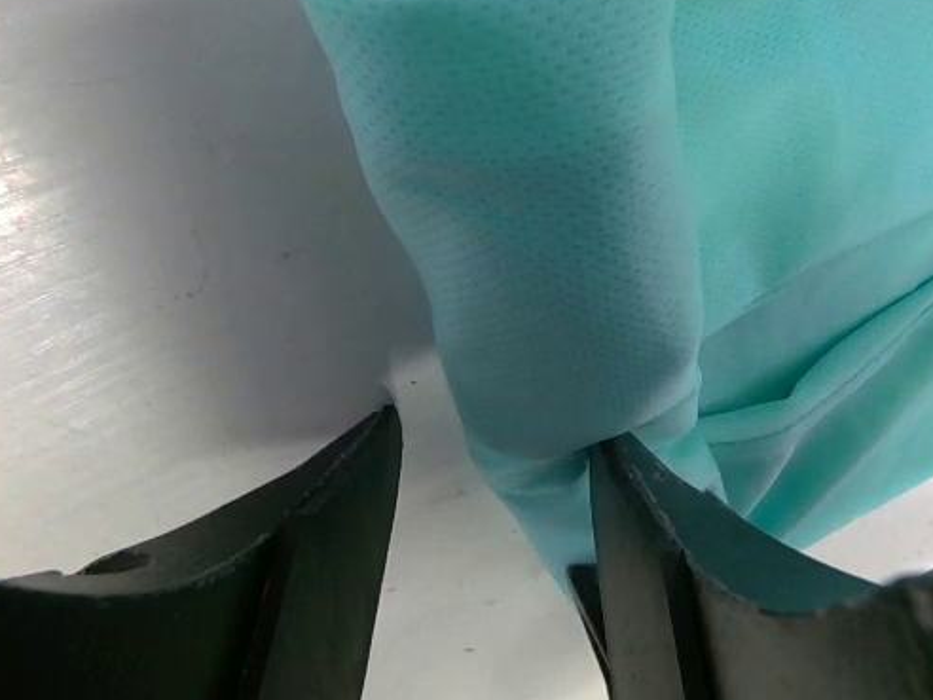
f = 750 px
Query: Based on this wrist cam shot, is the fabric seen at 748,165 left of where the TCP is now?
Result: no
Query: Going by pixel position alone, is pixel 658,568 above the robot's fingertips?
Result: no
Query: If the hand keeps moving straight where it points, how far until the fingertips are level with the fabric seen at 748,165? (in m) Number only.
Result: 0.035
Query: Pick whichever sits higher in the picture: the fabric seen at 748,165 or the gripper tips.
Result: the fabric seen at 748,165
